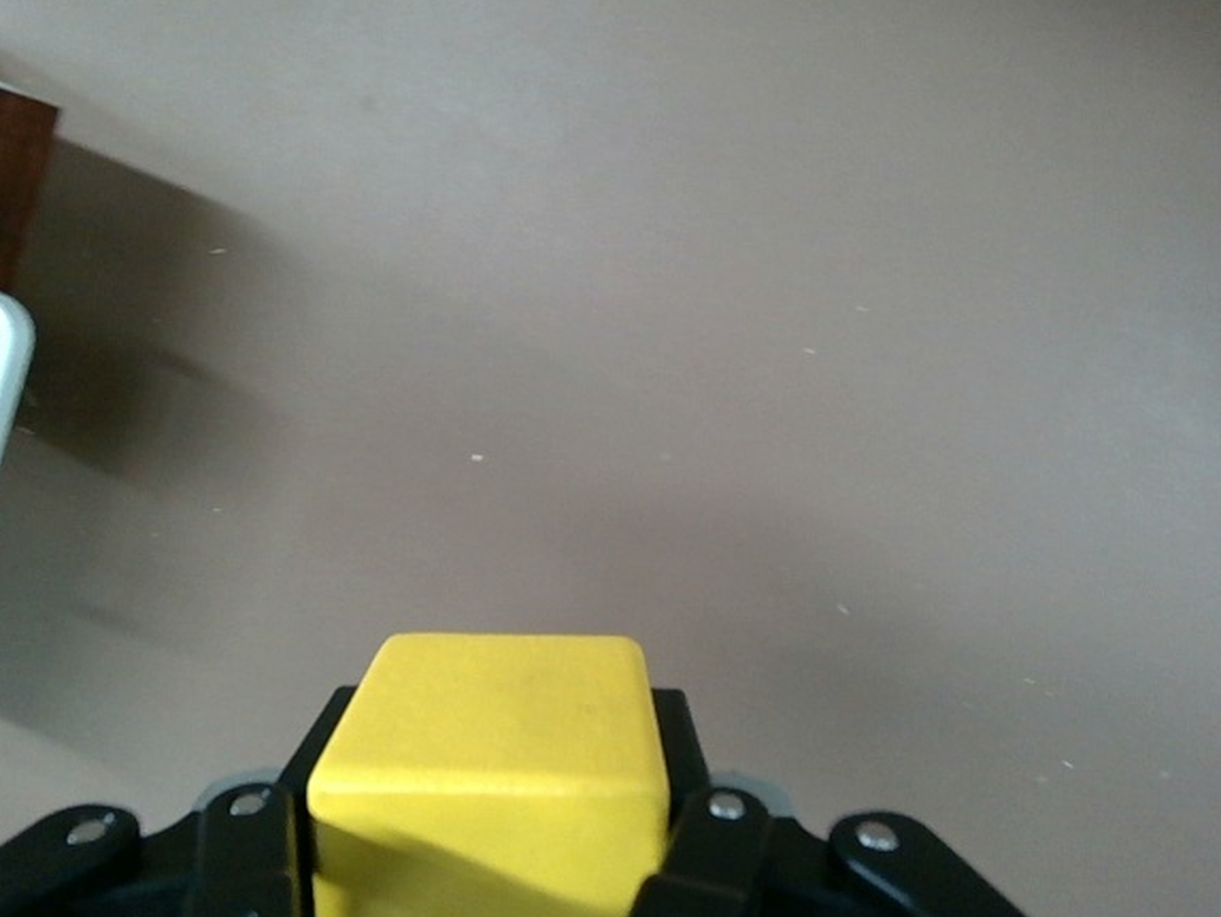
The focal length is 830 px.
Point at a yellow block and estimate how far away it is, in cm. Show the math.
Position in the image: (490, 781)
Endpoints: (309, 788), (666, 788)
Apparent span = 666 − 309 = 357 px
True span ≈ 4.8 cm
Distance = focal length × true span / apparent span = 830 × 4.8 / 357 = 11.2 cm
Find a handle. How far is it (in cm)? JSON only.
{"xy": [7, 320], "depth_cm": 33.9}
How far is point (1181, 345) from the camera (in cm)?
42.3
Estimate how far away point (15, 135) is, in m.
0.358
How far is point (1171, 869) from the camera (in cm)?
45.9
